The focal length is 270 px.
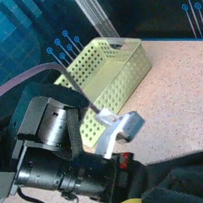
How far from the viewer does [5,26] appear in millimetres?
737

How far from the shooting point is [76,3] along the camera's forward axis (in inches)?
33.30

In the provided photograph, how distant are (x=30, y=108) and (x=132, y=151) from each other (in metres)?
0.321

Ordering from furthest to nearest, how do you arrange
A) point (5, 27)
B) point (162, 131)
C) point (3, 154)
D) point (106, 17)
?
point (106, 17) → point (5, 27) → point (162, 131) → point (3, 154)

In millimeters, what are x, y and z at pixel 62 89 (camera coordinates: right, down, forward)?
(-44, -14, 321)

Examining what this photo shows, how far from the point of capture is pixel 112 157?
13.55 inches

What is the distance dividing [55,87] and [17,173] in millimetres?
102

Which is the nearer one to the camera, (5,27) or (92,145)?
(92,145)

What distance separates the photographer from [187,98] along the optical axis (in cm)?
56.4

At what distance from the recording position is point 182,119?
1.752ft

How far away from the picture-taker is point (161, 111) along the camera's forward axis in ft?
1.914

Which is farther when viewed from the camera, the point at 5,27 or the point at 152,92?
the point at 5,27

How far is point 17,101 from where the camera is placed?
0.777m

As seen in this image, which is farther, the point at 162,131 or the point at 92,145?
the point at 92,145

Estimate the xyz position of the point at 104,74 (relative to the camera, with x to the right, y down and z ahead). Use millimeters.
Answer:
(10, -80, 805)

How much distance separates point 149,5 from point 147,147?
39.6 centimetres

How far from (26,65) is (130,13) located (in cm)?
33.2

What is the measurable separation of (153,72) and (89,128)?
0.226 metres

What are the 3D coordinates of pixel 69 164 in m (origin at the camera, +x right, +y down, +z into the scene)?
(-0.037, 0.076, 0.326)

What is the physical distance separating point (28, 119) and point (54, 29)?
0.580m

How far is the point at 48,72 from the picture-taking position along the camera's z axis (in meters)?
0.820

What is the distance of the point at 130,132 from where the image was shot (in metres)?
0.365

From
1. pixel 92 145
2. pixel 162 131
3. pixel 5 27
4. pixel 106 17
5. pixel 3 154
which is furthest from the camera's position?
pixel 106 17
